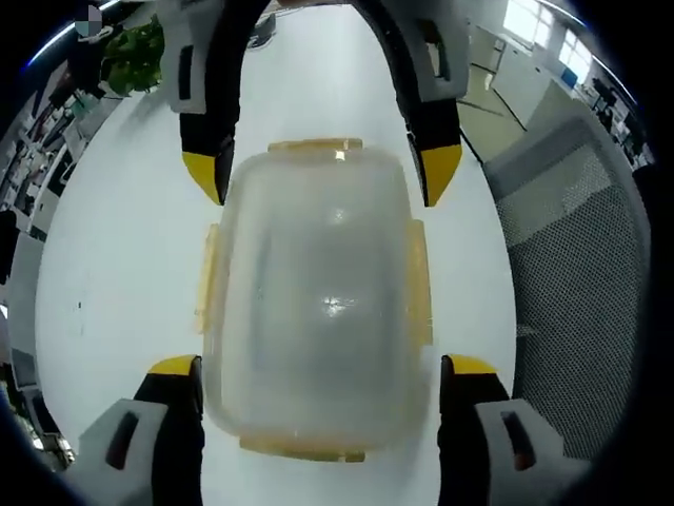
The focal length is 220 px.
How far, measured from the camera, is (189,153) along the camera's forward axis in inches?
3.71

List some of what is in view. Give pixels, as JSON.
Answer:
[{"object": "white table", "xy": [116, 264]}, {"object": "green plant", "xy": [135, 55]}, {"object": "mesh office chair", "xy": [574, 286]}, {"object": "clear plastic food container", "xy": [320, 312]}]

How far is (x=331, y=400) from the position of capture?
133 millimetres

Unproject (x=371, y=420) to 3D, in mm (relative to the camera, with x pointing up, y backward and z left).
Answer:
(-121, -129, -29)

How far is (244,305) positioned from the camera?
16.1 cm

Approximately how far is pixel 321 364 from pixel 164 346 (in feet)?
0.51

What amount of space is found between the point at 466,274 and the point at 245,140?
0.28 m

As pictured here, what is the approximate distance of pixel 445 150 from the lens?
8.6cm

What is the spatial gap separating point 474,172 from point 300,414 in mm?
288

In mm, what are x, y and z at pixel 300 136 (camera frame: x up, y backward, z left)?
(134, -229, 35)

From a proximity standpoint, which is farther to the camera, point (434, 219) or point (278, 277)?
point (434, 219)

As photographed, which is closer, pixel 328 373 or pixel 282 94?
pixel 328 373

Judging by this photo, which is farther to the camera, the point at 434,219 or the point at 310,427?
the point at 434,219

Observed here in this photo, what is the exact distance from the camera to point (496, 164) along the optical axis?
0.640 feet

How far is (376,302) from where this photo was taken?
156 mm

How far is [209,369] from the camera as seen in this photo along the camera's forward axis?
144 mm

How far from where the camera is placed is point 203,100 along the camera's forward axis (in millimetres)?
70

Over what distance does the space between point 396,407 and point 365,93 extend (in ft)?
1.20
